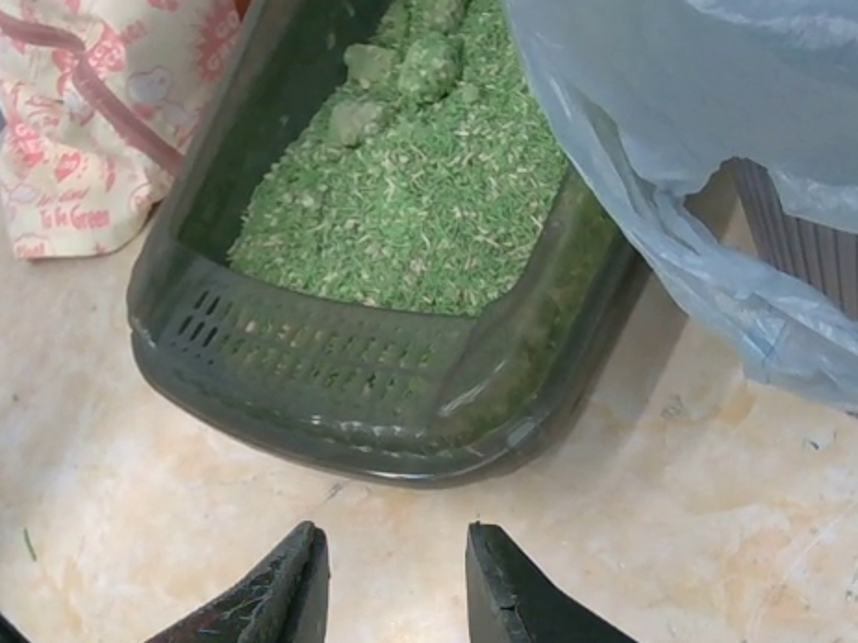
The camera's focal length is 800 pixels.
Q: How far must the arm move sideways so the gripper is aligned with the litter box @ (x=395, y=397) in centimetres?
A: From here, 0.6 centimetres to the left.
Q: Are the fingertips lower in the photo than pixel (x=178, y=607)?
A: No.
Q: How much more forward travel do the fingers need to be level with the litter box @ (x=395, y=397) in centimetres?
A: Estimated 13.8 centimetres.
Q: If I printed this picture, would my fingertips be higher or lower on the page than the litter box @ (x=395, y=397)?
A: In the picture, the fingertips appear lower than the litter box @ (x=395, y=397).
